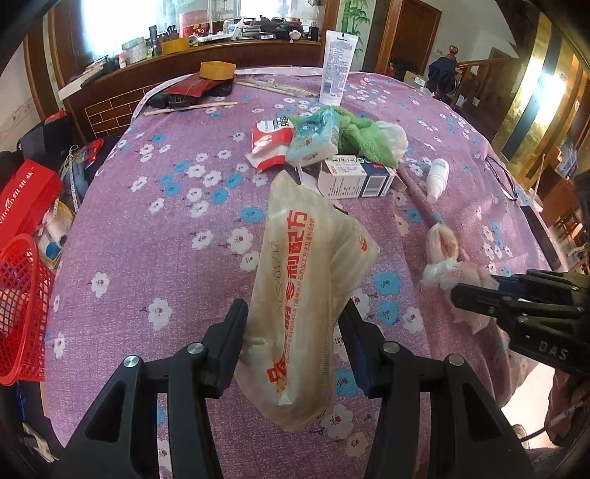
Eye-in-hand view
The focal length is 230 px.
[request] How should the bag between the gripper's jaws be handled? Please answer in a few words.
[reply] Grip gently to avoid tearing.
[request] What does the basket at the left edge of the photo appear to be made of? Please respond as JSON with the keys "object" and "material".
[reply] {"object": "basket", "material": "plastic"}
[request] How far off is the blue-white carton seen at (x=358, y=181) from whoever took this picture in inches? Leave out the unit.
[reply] 8.6
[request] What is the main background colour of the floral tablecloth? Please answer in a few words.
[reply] Muted purple
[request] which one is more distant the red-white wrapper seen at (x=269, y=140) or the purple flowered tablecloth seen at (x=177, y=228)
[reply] red-white wrapper
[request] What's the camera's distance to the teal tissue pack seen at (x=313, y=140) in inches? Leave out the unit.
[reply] 8.0
